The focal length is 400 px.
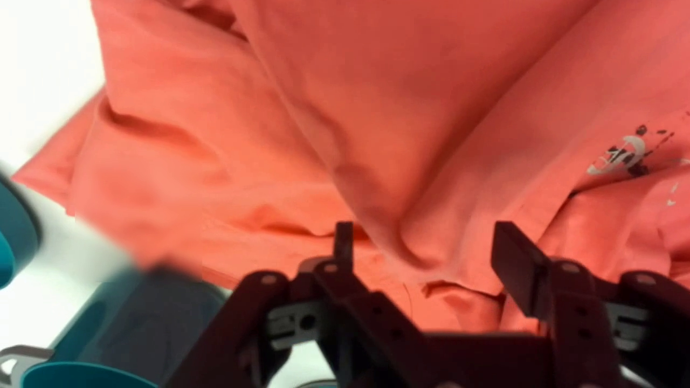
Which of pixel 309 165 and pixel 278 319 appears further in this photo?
pixel 309 165

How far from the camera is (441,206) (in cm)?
18.2

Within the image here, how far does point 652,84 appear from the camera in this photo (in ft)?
0.544

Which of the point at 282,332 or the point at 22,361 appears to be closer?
the point at 282,332

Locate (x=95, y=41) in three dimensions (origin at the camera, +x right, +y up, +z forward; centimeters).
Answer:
(-12.2, 7.5, 19.2)

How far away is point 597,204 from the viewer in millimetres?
199

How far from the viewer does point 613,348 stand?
82 millimetres

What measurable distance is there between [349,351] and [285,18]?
122mm

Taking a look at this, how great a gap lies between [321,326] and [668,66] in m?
0.170

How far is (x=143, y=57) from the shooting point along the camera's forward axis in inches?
6.62

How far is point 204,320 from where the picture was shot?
27.0 centimetres

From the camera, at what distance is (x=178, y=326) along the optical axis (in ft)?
0.831

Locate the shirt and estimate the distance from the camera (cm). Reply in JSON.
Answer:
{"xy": [323, 123], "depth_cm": 17.1}

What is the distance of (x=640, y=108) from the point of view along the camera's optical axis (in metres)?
0.174

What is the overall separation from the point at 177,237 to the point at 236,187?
0.254 ft

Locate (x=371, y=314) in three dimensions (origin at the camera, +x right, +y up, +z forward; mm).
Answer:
(6, -28, 94)

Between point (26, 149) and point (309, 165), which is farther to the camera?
point (26, 149)

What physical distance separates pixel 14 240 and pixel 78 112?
4.52 inches
